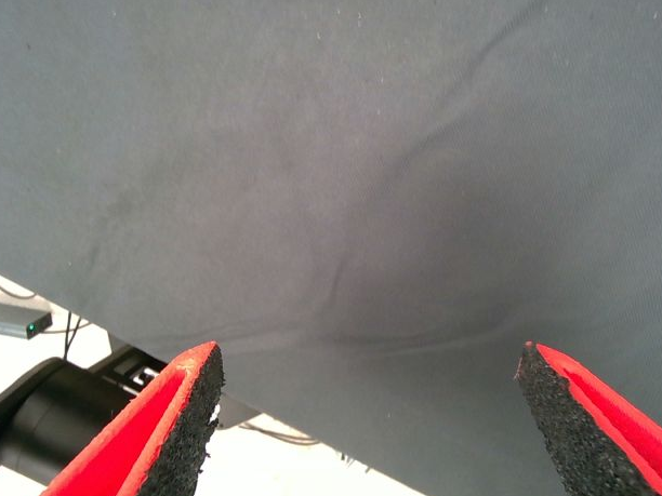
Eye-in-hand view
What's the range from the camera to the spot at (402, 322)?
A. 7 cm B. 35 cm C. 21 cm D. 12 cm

C

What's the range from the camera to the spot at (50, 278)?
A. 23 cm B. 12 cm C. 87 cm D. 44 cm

A

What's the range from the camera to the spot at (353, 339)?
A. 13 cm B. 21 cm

B

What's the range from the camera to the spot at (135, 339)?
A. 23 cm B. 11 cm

A

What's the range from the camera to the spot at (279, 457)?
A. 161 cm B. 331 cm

A

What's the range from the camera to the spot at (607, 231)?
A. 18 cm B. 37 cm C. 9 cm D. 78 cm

A

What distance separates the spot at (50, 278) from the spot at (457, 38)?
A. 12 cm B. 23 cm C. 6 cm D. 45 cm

B

